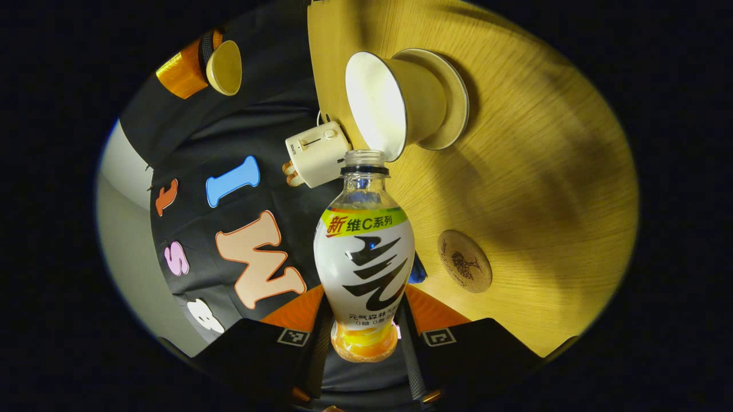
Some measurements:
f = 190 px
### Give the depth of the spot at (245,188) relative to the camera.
Somewhere near 59.7 cm.

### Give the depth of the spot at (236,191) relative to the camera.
Somewhere near 59.0 cm.

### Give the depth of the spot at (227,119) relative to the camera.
Somewhere near 56.4 cm.

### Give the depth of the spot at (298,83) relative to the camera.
Somewhere near 58.8 cm.

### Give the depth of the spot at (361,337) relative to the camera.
Somewhere near 9.8 cm.

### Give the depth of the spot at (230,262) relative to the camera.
Somewhere near 53.2 cm.

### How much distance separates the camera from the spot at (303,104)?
It's roughly 62.6 cm from the lens.

